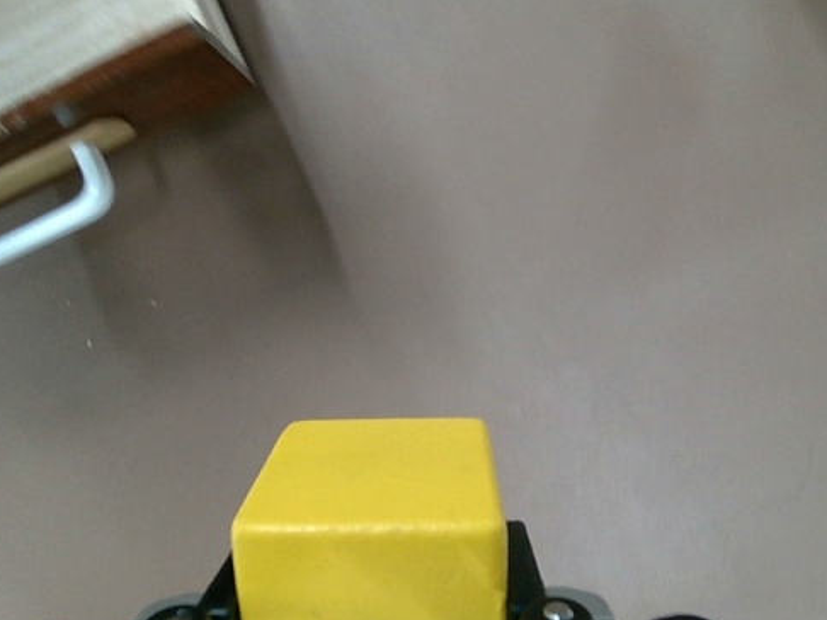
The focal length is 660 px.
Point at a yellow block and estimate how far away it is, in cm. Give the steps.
Pixel: (368, 532)
Opposite edges: (235, 569), (506, 569)
Apparent size = 506 − 235 = 271 px
Actual size ≈ 5.0 cm
Depth = focal length × actual size / apparent size = 660 × 5.0 / 271 = 12.2 cm
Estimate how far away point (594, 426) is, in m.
0.45
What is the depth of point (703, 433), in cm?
44.0
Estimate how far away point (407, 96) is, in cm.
45.1
